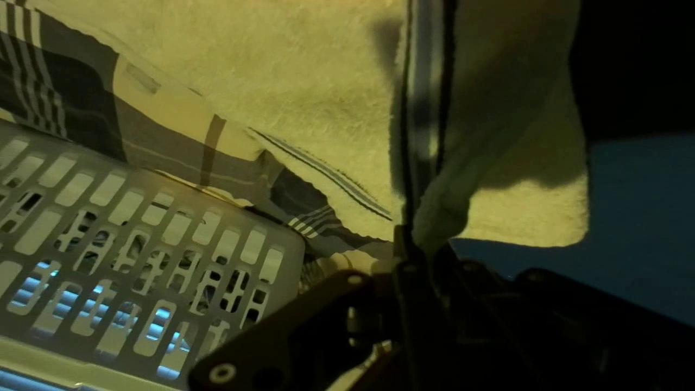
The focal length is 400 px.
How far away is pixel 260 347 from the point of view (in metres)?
0.091

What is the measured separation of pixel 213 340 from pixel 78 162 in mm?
296

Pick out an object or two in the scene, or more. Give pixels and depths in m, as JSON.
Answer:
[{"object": "cloth", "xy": [304, 65], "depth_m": 0.180}]

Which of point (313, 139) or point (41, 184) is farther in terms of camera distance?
point (41, 184)

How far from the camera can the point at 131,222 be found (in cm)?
48.9

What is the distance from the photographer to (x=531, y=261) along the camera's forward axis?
0.276 meters

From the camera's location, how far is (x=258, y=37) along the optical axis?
175mm

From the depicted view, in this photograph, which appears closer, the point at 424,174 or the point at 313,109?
the point at 424,174

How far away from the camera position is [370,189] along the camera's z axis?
0.251 meters

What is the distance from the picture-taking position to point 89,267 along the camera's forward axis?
18.19 inches

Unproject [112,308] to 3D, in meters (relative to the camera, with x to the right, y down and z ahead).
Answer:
(-0.257, 0.119, 0.431)

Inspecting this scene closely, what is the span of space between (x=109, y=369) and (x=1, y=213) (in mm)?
235

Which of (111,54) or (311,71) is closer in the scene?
(311,71)

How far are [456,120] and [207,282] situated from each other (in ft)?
1.392

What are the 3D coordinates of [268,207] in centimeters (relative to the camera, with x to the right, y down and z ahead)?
(-10.3, 1.1, 50.6)

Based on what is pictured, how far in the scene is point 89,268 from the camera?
1.513 feet

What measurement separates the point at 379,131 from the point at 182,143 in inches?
8.45

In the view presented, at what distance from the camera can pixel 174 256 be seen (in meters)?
0.479
